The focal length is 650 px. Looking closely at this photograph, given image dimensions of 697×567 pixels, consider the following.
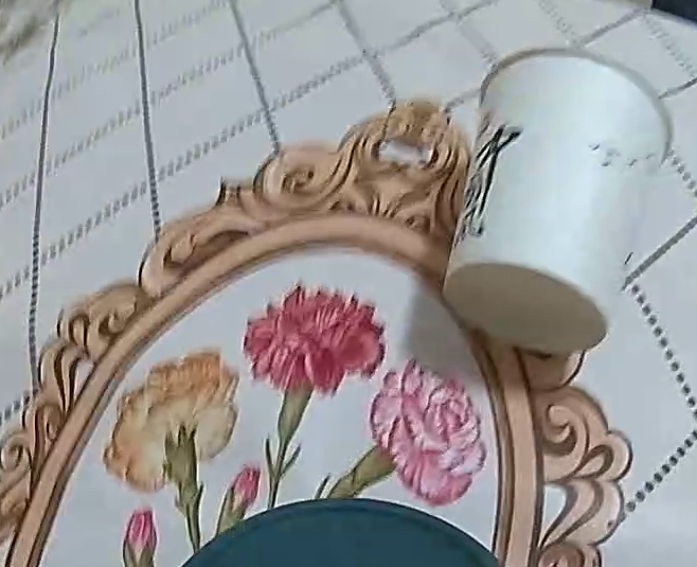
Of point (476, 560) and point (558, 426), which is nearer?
point (476, 560)

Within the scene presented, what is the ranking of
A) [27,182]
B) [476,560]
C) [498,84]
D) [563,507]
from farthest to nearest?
[27,182] > [498,84] > [563,507] > [476,560]

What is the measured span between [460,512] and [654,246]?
5.38 inches

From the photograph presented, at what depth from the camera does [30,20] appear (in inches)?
16.03

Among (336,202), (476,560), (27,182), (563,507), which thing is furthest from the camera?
(27,182)

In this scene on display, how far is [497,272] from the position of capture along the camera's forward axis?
18.7cm

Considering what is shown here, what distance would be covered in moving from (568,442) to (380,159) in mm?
143

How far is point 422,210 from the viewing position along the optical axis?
0.261m

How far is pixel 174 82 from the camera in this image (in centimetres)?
32.9

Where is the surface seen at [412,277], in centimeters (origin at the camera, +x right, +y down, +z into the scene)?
(2.3, -0.3, 24.2)

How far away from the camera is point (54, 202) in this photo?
0.286 metres

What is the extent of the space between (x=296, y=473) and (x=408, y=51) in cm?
22.6

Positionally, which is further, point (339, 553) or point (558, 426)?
point (558, 426)

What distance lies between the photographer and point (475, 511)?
0.188 metres

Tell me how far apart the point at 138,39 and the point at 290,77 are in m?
0.113

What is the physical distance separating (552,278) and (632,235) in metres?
0.039

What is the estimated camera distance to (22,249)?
271 millimetres

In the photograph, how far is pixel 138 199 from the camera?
279mm

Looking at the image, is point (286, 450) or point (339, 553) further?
point (286, 450)

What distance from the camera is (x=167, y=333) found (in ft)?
0.770

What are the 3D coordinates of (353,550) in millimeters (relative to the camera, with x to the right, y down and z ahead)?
(1, 40, 92)

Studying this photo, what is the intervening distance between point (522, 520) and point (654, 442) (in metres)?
0.055

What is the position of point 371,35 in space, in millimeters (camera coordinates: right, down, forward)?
(12, -136, 337)
